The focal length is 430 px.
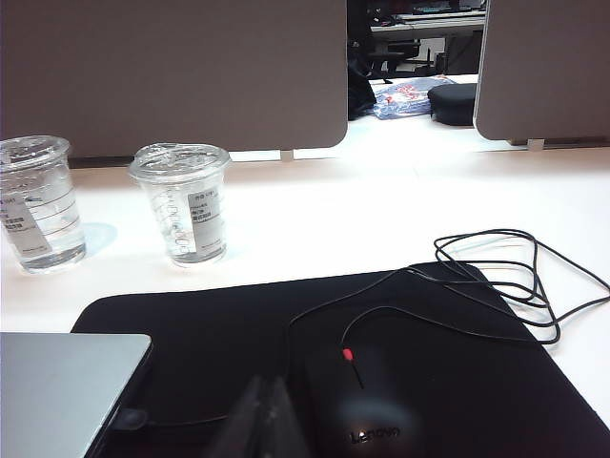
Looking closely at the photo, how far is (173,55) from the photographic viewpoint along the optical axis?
63.7cm

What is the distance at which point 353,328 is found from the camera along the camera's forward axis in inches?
13.41

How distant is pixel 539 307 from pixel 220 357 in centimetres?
25.9

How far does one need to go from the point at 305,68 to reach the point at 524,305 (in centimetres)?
45.5

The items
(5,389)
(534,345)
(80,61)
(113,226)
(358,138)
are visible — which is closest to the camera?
(5,389)

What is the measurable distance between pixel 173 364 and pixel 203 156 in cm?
19.0

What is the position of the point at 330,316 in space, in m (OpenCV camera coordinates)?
(0.016, 0.072, 0.354)

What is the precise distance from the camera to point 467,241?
0.462 meters

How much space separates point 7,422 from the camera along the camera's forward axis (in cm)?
25.3

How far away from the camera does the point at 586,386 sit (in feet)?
0.939

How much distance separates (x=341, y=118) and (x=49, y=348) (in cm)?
51.7

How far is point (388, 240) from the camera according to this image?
47.0 cm

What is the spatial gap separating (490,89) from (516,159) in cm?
11.5

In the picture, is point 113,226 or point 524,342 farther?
point 113,226

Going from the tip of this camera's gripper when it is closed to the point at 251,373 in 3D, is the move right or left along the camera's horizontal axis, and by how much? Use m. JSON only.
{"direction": "left", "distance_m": 0.032}

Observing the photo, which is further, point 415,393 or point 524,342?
point 524,342

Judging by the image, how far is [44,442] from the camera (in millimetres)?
240

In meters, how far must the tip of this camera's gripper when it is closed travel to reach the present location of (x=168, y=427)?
0.202

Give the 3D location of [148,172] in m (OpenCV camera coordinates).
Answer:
(-0.144, -0.049, 0.386)

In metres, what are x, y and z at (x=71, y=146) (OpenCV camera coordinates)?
(-0.388, -0.132, 0.709)

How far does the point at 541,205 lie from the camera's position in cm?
52.9

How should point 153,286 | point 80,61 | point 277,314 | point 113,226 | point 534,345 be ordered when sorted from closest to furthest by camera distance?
1. point 534,345
2. point 277,314
3. point 153,286
4. point 113,226
5. point 80,61

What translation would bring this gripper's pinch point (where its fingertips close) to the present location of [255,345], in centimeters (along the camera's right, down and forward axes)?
(-3.2, 5.2, 23.0)

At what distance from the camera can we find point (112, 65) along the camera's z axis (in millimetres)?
643

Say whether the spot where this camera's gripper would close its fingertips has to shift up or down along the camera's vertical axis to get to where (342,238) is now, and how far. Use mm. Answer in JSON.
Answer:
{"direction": "up", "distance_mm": 26}

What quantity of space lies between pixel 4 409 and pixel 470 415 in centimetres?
28.3
